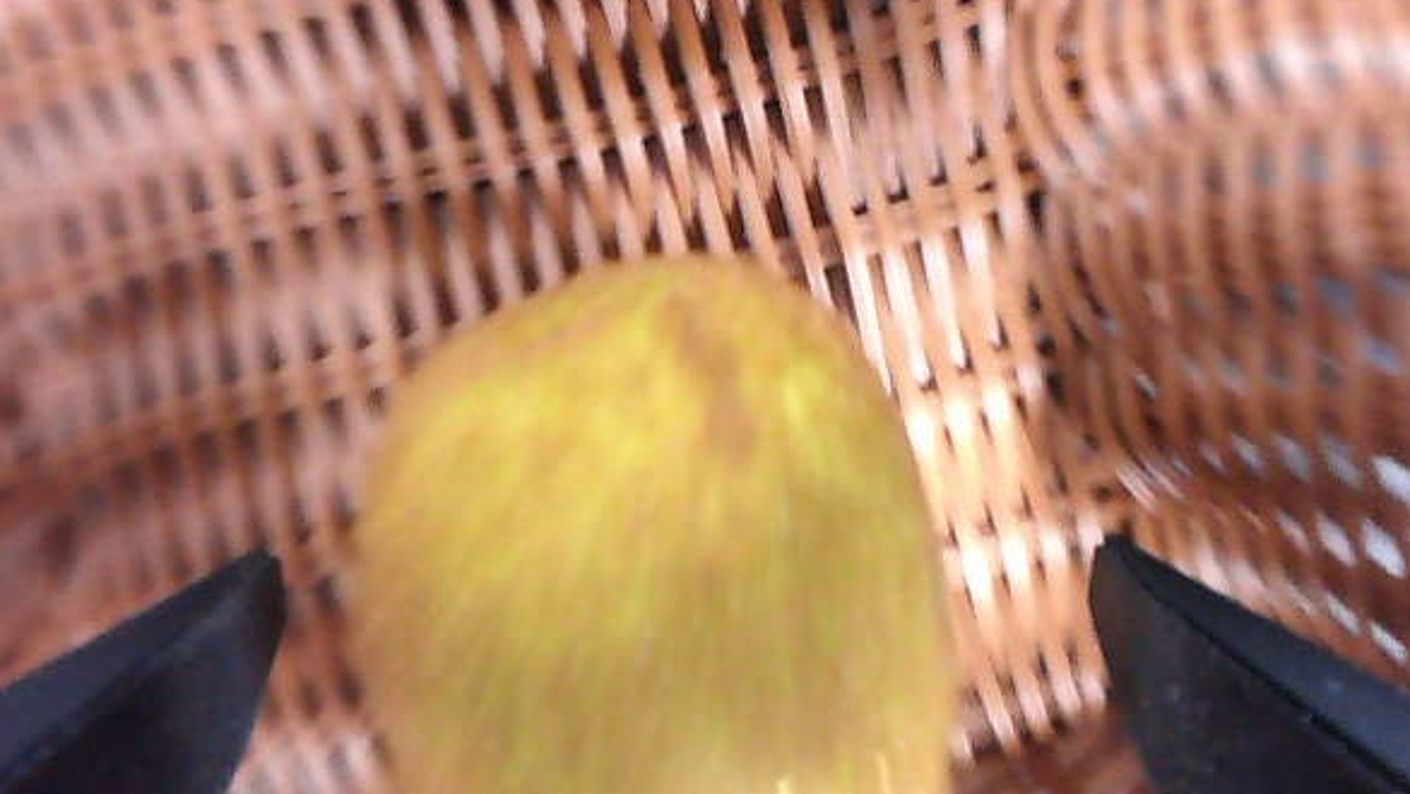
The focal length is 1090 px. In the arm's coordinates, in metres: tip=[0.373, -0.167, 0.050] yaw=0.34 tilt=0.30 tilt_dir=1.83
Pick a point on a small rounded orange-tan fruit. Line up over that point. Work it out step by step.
Small rounded orange-tan fruit: at (665, 578)
Where the gripper would land: (701, 575)
Offset right in the image ≈ -0.004 m
Offset up in the image ≈ 0.010 m
Image right, in the arm's axes = (cos(yaw), sin(yaw)) = (cos(0.34), sin(0.34)) = (0.943, 0.333)
Image up, in the arm's axes = (-sin(yaw), cos(yaw)) = (-0.333, 0.943)
Move = offset right × image right + offset up × image up = -0.004 × (0.943, 0.333) + 0.010 × (-0.333, 0.943) = (-0.007, 0.008) m
Goal = tip + move = (0.373, -0.167) + (-0.007, 0.008) = (0.366, -0.159) m
Distance to move = √((-0.007)² + 0.008²) = 0.011 m
Lined up already (within 0.02 m)? 0.011 < 0.02, so yes
